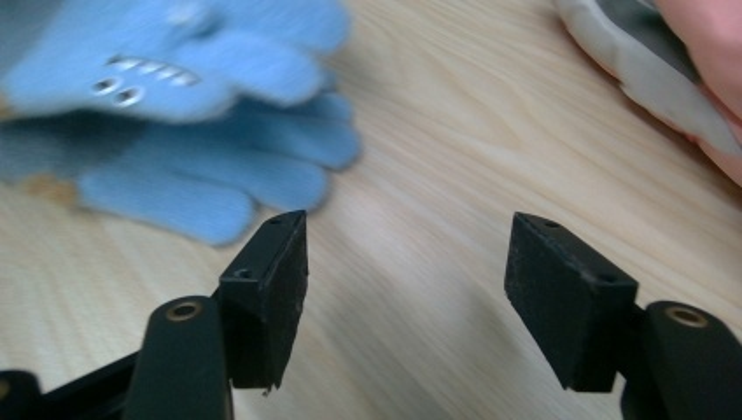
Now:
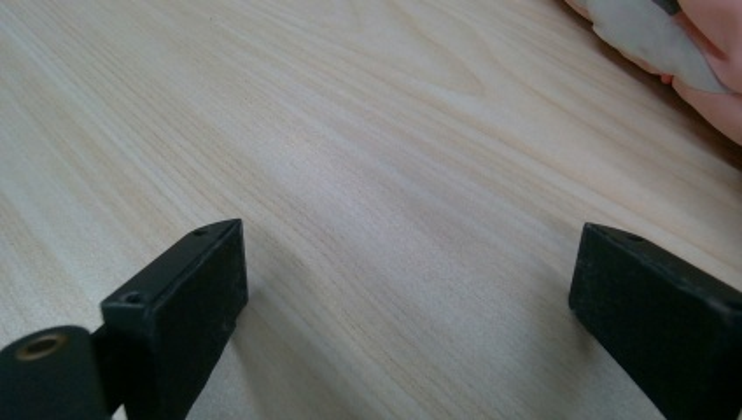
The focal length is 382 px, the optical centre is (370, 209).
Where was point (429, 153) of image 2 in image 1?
[471, 202]
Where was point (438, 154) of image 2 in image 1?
[479, 204]
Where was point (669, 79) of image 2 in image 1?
[694, 139]
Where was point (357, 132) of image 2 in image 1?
[406, 181]
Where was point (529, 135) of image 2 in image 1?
[562, 188]
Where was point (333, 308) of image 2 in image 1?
[387, 343]
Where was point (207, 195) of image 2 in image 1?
hidden
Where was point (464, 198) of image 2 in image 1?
[503, 246]
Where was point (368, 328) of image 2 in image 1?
[418, 362]
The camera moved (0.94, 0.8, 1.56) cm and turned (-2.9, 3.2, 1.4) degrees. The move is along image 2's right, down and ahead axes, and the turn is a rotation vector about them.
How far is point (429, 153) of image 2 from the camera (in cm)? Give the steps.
Same point in image 1: (471, 202)
Lens distortion: small
Without the rotation = (471, 202) rotated by (2.9, -3.2, -1.4) degrees = (448, 181)
Shift in y = 181 - 153 = 28 px
Pixels from centre = 181 - 209 = -28 px
Depth = (focal length · move down - pixels from centre · move ahead) / shift = (382 · 0.8 - (-28) · 1.56) / 28 = (305.6 - (-43.68)) / 28 = 349.28 / 28 = 12.5 cm
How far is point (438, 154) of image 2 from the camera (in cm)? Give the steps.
Same point in image 1: (479, 204)
Lens distortion: small
Without the rotation = (479, 204) rotated by (2.9, -3.2, -1.4) degrees = (456, 182)
Shift in y = 182 - 154 = 28 px
Pixels from centre = 182 - 209 = -27 px
Depth = (focal length · move down - pixels from centre · move ahead) / shift = (382 · 0.8 - (-27) · 1.56) / 28 = (305.6 - (-42.12)) / 28 = 347.72 / 28 = 12.4 cm
